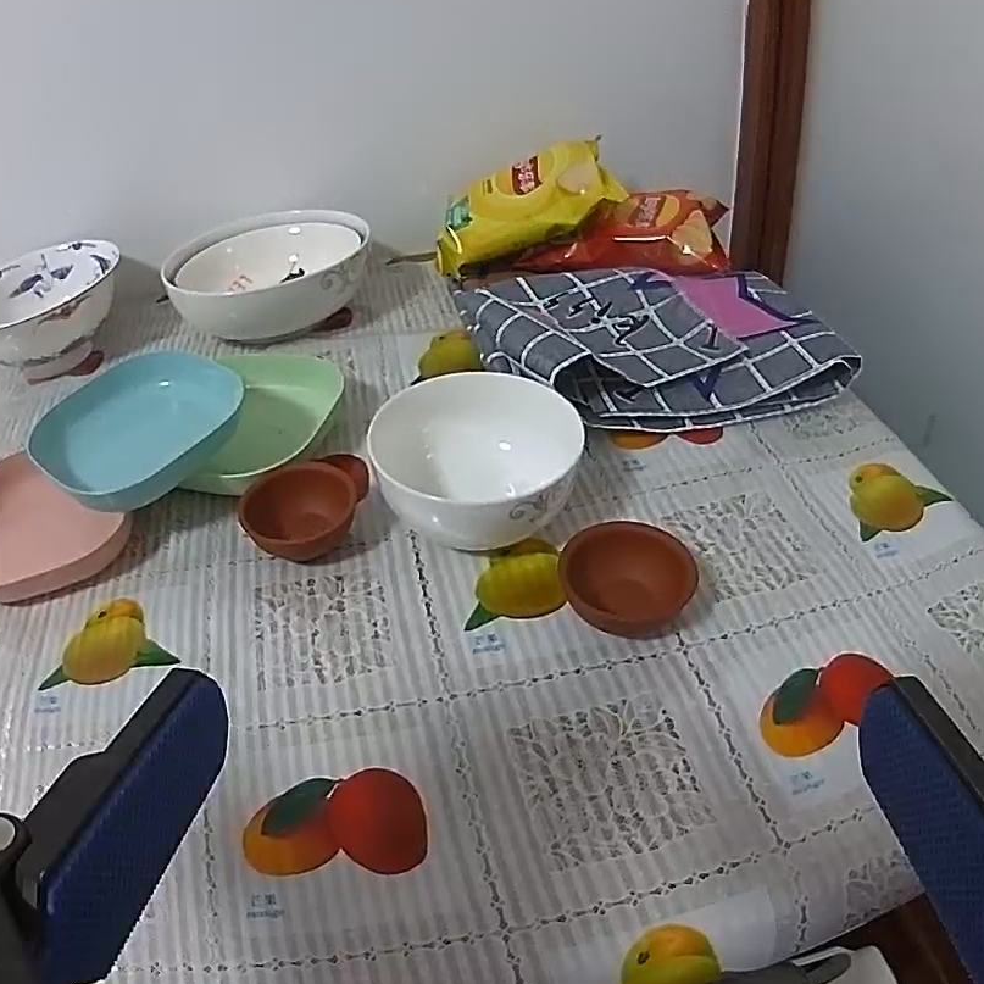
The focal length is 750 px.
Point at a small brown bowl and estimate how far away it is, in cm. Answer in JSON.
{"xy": [627, 572], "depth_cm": 40.6}
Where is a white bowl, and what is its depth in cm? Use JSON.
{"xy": [471, 456], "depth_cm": 47.0}
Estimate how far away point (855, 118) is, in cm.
65.5
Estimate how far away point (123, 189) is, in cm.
64.5
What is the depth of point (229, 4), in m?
0.57
